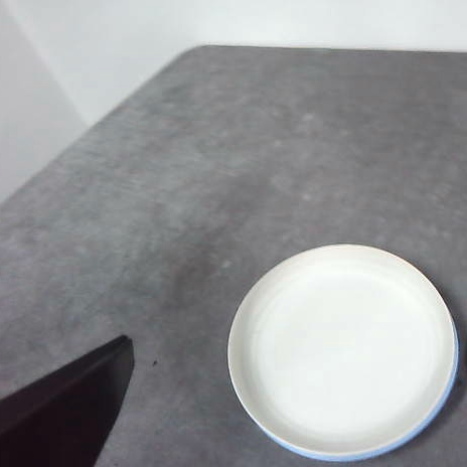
Input: Tell me how wide the white plate at (343, 346) is. In m, please.
Output: 0.203 m
Input: What's the camera's distance to the white plate at (343, 346) in m?
Output: 0.429 m
